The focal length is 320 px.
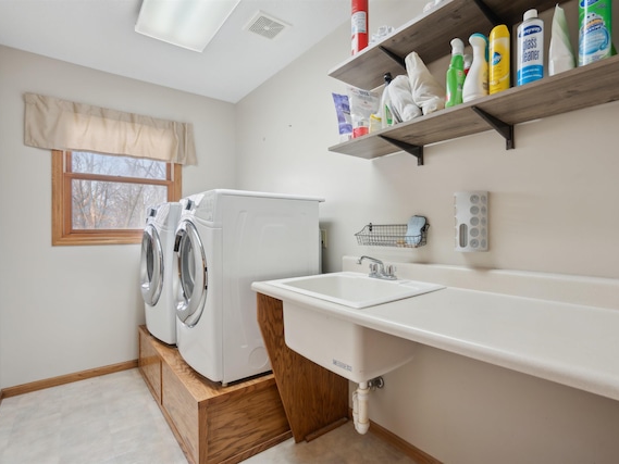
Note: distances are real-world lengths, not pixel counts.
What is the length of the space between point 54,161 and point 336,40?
2.40 meters

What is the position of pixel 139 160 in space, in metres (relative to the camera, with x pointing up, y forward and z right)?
(0.67, 3.02, -1.57)

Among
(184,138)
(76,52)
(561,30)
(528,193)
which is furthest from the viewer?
(184,138)

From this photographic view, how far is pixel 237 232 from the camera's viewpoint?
1.74 meters

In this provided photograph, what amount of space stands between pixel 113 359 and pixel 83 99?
2241 mm

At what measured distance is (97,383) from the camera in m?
2.65

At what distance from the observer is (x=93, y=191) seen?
2833 millimetres

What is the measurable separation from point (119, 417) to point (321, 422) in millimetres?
1351

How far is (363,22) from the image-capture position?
1.61m

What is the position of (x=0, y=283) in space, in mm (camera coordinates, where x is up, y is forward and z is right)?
(-379, 2443, -2289)

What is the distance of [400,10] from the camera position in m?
1.75

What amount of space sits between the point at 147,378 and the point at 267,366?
1341 mm

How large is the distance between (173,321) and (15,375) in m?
1.38

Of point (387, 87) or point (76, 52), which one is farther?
point (76, 52)

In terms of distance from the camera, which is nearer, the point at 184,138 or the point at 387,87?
the point at 387,87

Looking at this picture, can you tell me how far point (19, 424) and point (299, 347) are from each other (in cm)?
205

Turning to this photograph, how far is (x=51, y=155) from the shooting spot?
2637 millimetres

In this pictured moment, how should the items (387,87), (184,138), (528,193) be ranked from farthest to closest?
(184,138), (387,87), (528,193)

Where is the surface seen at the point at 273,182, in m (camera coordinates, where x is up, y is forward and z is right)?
(0.45, 2.90, -0.32)

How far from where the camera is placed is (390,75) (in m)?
1.68

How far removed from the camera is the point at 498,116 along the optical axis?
1.24 metres

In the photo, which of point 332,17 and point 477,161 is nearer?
point 477,161

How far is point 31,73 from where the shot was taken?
2.56 metres
